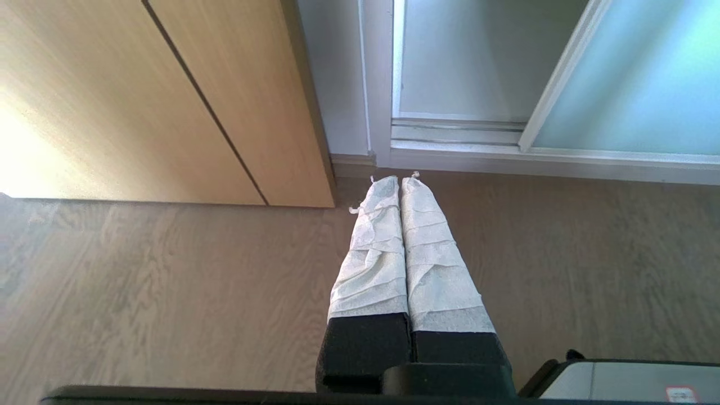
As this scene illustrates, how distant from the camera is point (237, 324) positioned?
746mm

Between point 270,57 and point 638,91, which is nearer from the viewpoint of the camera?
point 270,57

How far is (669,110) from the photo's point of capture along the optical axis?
0.682m

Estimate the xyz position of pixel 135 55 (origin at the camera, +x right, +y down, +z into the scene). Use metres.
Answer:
(-0.296, -0.199, 0.474)

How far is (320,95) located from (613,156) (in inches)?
25.78

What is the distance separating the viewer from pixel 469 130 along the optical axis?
86.4 centimetres

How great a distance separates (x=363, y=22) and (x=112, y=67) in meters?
0.361

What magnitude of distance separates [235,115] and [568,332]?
729mm

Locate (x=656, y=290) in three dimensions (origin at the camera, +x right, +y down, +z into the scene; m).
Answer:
(0.601, 0.168, 0.739)

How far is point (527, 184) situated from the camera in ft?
2.856

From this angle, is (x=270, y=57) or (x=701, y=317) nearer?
(x=270, y=57)

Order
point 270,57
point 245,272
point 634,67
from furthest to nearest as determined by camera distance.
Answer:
point 245,272, point 634,67, point 270,57

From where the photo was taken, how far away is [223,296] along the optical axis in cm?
77.5

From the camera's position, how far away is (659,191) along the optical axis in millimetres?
844

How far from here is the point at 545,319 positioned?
0.723 meters

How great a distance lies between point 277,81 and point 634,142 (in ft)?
2.444

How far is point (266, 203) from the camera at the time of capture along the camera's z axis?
0.845 meters

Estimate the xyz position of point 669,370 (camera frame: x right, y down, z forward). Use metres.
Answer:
(0.371, 0.195, 0.437)

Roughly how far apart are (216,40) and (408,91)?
0.573m

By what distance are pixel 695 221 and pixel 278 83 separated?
0.929m

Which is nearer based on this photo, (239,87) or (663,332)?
(239,87)

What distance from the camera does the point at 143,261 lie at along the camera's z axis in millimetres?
823

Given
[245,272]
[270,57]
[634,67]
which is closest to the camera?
[270,57]
